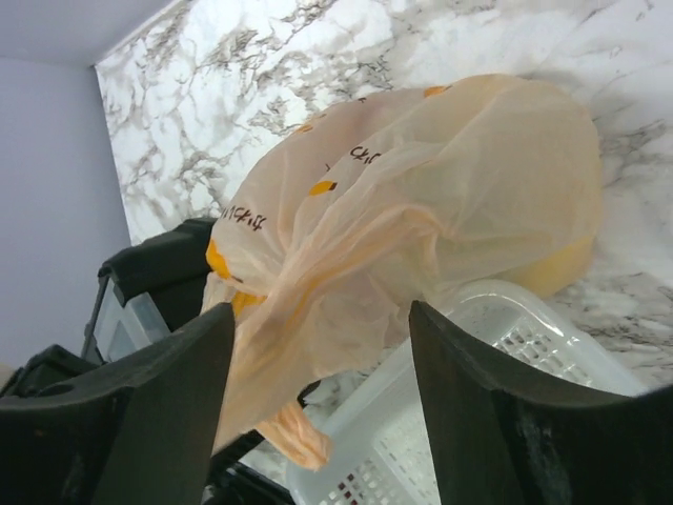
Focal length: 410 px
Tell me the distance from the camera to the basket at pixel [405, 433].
44.7 cm from the camera.
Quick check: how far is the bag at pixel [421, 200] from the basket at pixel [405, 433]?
I'd say 34.9 cm.
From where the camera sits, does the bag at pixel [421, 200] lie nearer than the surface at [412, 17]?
yes
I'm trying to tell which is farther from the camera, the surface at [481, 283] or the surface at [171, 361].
My answer is the surface at [481, 283].
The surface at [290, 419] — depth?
It's about 19.1 cm away.
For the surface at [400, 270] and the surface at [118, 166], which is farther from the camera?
The surface at [118, 166] is the farther one.
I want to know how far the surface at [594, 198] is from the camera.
Close to 23.5 cm.
